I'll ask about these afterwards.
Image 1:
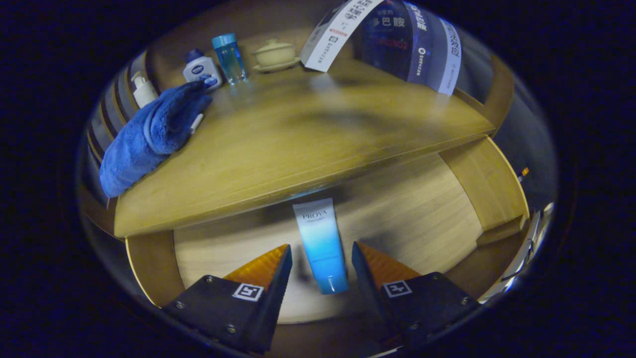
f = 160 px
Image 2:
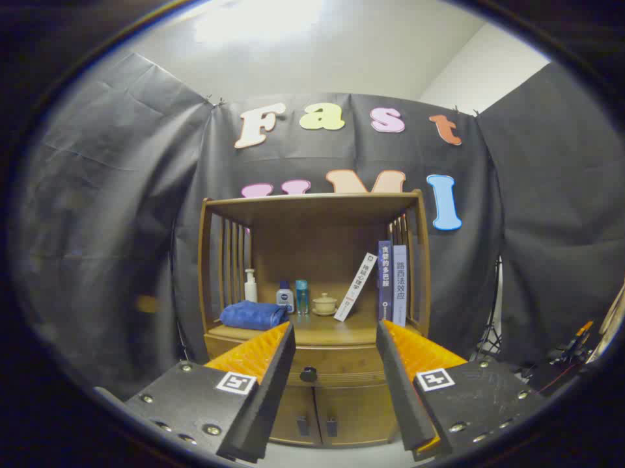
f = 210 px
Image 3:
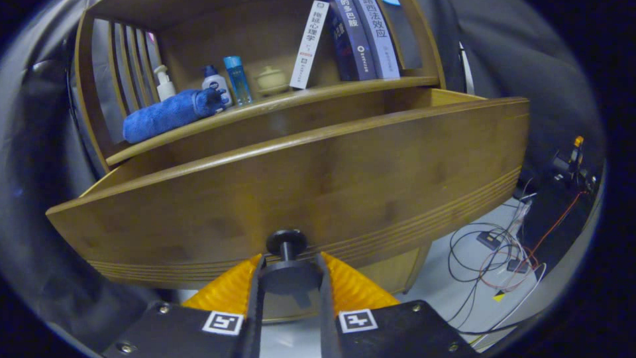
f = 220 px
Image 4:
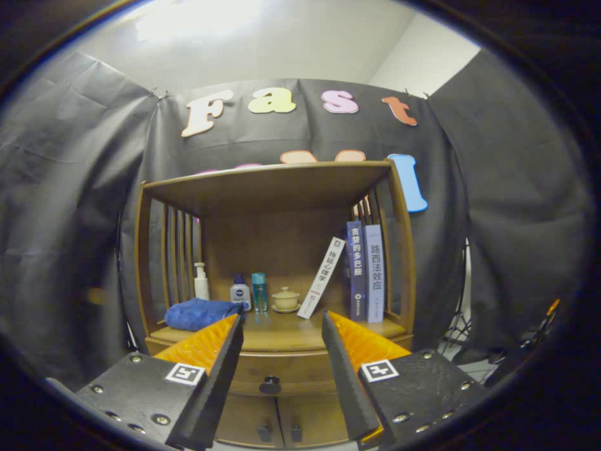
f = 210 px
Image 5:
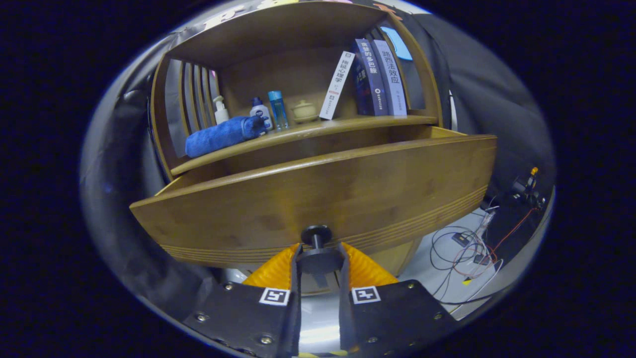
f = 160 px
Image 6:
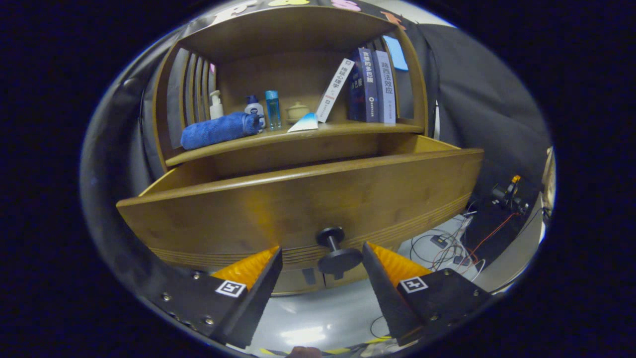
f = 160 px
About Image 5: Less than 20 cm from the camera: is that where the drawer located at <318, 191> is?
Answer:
Yes.
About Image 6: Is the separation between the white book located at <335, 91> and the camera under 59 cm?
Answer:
Yes.
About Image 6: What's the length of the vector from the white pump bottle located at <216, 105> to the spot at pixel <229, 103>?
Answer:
Around 9.7 cm.
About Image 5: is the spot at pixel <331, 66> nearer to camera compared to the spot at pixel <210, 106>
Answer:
No.
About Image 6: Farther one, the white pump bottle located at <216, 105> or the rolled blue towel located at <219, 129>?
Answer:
The white pump bottle.
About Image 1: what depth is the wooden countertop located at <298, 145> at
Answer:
Around 9.8 cm.
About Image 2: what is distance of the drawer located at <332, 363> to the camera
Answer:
Around 39.3 cm.
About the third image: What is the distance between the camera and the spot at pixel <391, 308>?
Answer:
Around 7.0 cm.
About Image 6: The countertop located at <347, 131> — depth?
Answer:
Around 25.7 cm.
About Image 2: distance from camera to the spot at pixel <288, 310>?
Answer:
Around 69.7 cm.
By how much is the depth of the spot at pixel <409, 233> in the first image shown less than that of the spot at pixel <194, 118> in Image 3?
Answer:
11.3 cm.
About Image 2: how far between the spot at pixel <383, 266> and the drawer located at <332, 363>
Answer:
Around 31.7 cm.
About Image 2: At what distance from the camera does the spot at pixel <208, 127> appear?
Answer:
Around 102.0 cm.
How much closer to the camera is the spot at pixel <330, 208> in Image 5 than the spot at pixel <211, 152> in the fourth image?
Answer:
68.2 cm.
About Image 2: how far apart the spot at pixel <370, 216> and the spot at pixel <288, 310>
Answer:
Around 45.8 cm.
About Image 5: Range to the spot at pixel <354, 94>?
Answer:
Around 48.1 cm.
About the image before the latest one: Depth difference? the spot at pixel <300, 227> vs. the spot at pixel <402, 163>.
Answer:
Around 2.1 cm.
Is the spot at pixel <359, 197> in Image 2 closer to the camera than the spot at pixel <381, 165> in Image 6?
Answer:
No.
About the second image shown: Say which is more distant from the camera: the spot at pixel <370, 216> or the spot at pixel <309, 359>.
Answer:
The spot at pixel <370, 216>.
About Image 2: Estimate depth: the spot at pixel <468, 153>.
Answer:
Around 90.0 cm.
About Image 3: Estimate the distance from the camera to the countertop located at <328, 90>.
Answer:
Around 24.7 cm.
